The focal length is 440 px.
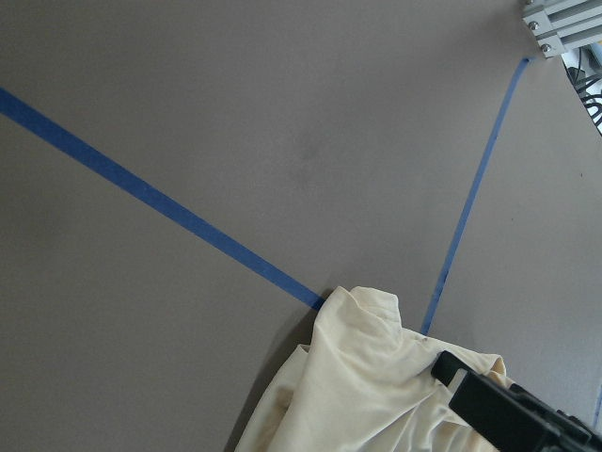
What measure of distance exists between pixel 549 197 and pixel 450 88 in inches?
8.23

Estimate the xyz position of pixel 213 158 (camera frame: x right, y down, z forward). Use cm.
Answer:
(-5.2, -4.1, 26.0)

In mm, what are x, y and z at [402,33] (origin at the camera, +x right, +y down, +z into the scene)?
(82, -159, 356)

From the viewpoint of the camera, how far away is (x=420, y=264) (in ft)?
1.214

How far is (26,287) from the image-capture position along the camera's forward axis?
0.673 ft

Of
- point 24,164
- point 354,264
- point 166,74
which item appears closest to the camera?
point 24,164

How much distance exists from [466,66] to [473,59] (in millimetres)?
15

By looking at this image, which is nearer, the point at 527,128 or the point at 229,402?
the point at 229,402

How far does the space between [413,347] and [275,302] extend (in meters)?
0.115

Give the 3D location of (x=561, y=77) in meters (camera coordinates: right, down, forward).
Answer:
(0.309, -0.180, 0.519)

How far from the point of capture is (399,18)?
1.161ft

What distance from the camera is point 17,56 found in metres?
0.202

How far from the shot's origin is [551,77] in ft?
1.657

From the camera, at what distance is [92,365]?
0.726 feet

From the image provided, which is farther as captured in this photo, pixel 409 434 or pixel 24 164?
pixel 409 434

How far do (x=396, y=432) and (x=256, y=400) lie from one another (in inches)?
4.38

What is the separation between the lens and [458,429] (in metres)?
0.352

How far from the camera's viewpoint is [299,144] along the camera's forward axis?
0.971 feet

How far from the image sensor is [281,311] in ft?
0.941

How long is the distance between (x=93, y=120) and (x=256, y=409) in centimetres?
19.0

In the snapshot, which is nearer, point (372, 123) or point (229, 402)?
point (229, 402)

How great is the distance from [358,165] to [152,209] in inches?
6.19

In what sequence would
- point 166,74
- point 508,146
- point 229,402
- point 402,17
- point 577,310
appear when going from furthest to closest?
point 577,310 → point 508,146 → point 402,17 → point 229,402 → point 166,74
